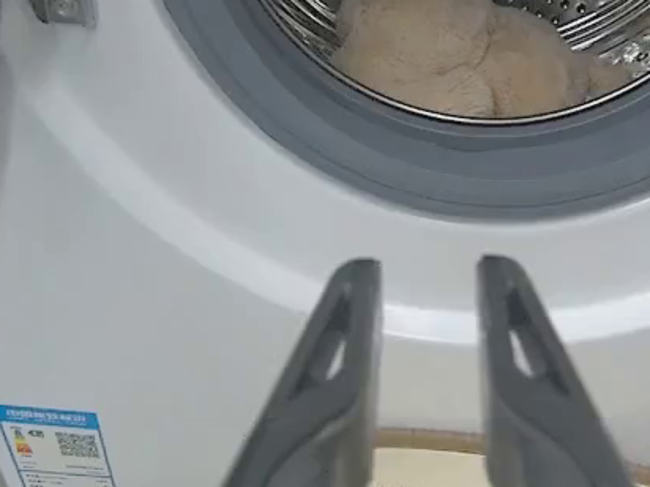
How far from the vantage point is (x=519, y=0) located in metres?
0.695

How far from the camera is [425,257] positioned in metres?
0.443

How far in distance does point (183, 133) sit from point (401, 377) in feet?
0.637

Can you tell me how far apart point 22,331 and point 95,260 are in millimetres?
82

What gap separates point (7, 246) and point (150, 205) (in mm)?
85

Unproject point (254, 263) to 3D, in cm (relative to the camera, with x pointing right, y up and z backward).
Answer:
(-4.0, -1.2, -45.5)

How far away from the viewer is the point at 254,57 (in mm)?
384

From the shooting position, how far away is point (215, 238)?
44.9 centimetres

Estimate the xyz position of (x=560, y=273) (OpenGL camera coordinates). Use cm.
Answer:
(13.6, -1.8, -43.6)

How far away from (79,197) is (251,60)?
11.9 centimetres

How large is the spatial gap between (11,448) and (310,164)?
316 millimetres

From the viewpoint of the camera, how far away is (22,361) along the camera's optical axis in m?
0.512

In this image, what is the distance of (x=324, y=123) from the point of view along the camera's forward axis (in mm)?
403

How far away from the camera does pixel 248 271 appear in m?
0.452

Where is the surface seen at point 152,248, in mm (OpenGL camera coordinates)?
(-93, -3, -440)

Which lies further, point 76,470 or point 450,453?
point 76,470

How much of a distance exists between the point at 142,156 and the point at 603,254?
10.18 inches

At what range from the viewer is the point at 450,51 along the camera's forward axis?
531 millimetres

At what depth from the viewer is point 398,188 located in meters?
0.419
